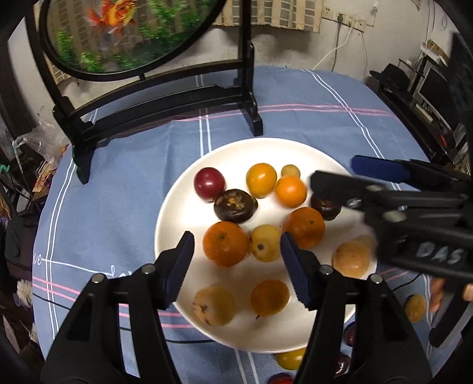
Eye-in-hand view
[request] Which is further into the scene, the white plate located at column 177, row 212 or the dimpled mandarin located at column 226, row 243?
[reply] the white plate
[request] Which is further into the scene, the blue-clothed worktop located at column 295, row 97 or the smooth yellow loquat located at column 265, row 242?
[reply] the blue-clothed worktop
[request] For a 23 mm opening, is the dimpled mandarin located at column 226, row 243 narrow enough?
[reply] no
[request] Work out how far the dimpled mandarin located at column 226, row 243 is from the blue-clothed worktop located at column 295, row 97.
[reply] 32.9 cm
